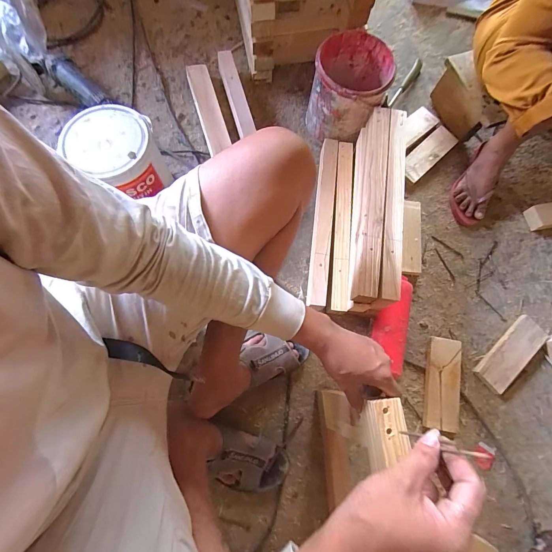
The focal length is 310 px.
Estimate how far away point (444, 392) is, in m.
0.67
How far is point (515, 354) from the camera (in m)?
0.70
